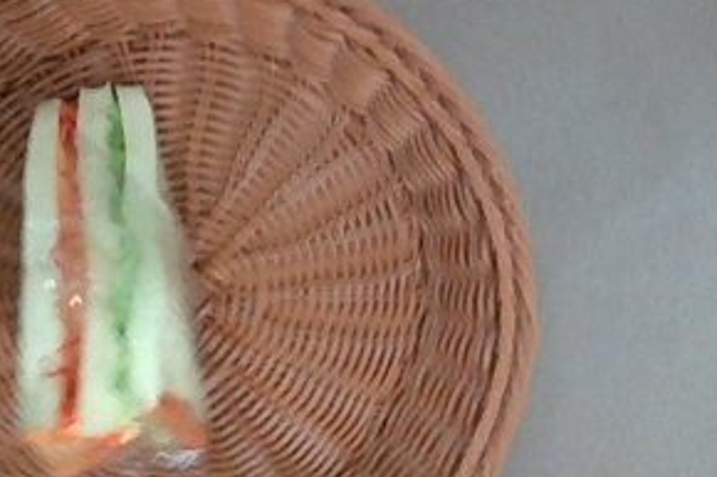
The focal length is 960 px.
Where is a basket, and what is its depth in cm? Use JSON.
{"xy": [300, 63], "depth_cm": 37.7}
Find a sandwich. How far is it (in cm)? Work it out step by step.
Position in the image: (112, 285)
Edges: (78, 95), (116, 451)
Size in the image = √((116 - 78)² + (451 - 95)²) = 358 px
True size ≈ 13.5 cm
Distance = focal length × true size / size in the image = 960 × 13.5 / 358 = 36.2 cm
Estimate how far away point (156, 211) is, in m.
0.360
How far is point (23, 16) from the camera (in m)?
0.360
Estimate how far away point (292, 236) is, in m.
0.398
